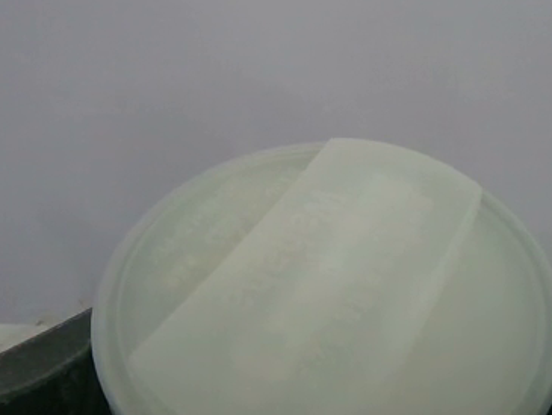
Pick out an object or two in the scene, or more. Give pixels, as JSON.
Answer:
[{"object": "pale plastic lid", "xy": [331, 338]}]

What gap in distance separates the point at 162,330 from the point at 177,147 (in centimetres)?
26.3

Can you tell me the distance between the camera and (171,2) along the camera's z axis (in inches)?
11.33

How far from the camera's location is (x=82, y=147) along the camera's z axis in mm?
348

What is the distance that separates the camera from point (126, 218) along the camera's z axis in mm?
379

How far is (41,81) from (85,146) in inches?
1.68

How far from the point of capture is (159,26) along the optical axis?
11.66 inches

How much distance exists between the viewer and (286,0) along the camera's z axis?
0.923 ft

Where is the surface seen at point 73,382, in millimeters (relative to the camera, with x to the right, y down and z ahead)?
(-24, 21, 75)

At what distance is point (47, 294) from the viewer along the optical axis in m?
0.434

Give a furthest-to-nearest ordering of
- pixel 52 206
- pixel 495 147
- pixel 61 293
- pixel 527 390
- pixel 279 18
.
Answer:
pixel 61 293
pixel 52 206
pixel 495 147
pixel 279 18
pixel 527 390

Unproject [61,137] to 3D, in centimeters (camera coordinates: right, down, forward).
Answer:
(-12.0, -4.0, 34.4)

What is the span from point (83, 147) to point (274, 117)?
0.111 metres

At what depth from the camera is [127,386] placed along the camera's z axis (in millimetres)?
80

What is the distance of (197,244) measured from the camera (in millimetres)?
101

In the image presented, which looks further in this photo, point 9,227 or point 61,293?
point 61,293

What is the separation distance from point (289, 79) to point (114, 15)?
91 mm

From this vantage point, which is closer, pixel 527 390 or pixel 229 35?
pixel 527 390
